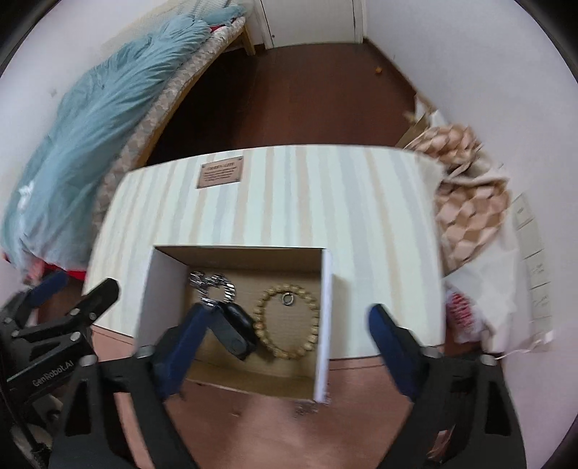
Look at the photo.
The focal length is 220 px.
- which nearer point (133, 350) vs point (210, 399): Point (210, 399).
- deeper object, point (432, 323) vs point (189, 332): Point (432, 323).
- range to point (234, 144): 990 millimetres.
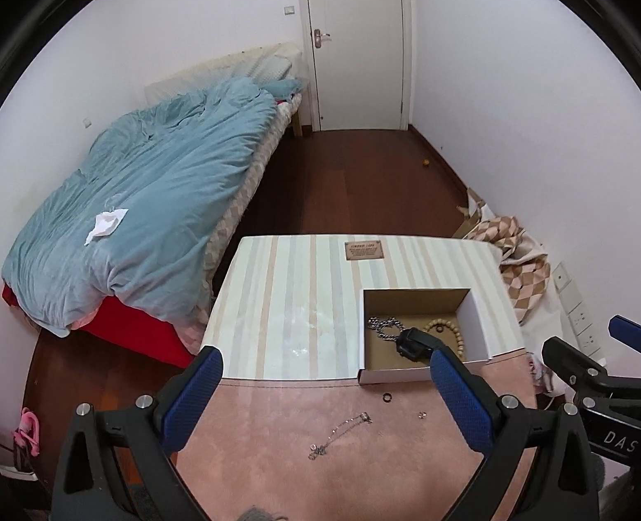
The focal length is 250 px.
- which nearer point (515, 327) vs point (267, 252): Point (515, 327).
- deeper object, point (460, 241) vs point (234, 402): Point (460, 241).
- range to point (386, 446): 263 millimetres.
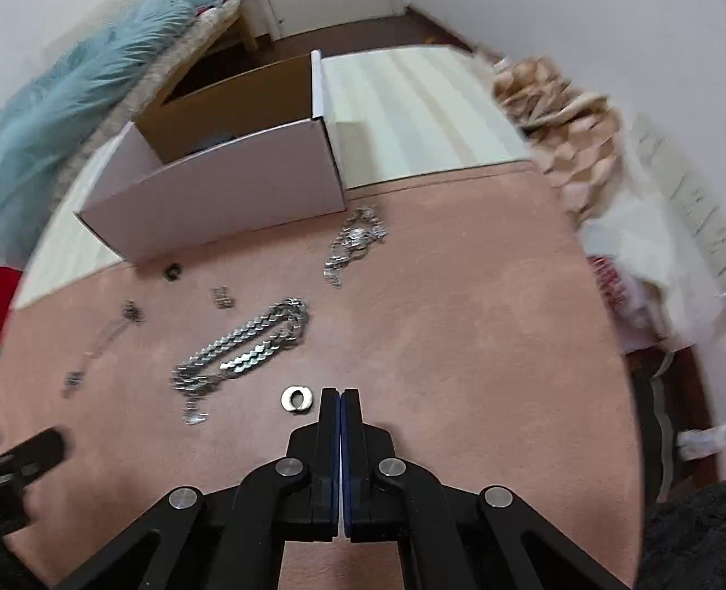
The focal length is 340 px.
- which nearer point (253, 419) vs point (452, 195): Point (253, 419).
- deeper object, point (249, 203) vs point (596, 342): Point (249, 203).
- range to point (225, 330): 184 millimetres.
